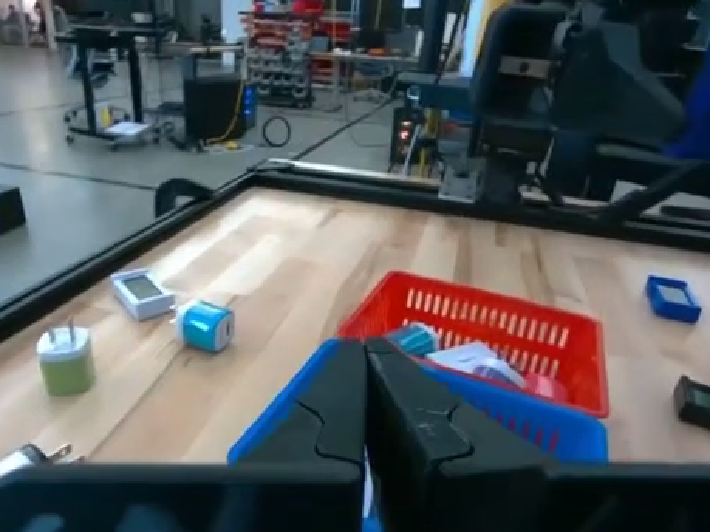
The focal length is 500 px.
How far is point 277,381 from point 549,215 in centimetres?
48.3

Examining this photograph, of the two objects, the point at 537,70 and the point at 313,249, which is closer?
the point at 537,70

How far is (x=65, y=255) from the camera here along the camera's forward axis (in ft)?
7.447

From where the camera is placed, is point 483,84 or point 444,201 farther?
point 444,201

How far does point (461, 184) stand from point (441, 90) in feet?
1.360

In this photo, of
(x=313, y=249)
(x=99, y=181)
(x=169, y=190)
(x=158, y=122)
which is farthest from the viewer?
(x=158, y=122)

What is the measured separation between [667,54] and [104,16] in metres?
4.065

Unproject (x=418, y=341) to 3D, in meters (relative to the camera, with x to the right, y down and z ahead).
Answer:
(0.043, 0.052, 0.354)

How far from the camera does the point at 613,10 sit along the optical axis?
309 millimetres

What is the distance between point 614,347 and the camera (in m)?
0.434

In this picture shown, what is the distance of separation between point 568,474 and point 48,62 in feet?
22.432

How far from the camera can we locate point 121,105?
4.635 metres

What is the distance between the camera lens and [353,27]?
194.00 inches

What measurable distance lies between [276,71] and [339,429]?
5312 mm

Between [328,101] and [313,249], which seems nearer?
[313,249]

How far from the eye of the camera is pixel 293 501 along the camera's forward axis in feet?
0.113

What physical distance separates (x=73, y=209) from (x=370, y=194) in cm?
265.8

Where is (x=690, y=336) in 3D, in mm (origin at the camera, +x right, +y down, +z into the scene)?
(295, 62, 462)

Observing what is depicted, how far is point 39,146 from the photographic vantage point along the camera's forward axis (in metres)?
3.854

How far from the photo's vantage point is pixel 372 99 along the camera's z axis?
5.483 meters

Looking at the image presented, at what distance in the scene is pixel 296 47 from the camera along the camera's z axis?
190.80 inches

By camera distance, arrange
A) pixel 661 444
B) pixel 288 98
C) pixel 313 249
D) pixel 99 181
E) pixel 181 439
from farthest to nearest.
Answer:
pixel 288 98
pixel 99 181
pixel 313 249
pixel 661 444
pixel 181 439

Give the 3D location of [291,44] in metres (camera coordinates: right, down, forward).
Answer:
(-0.624, -2.156, 4.828)
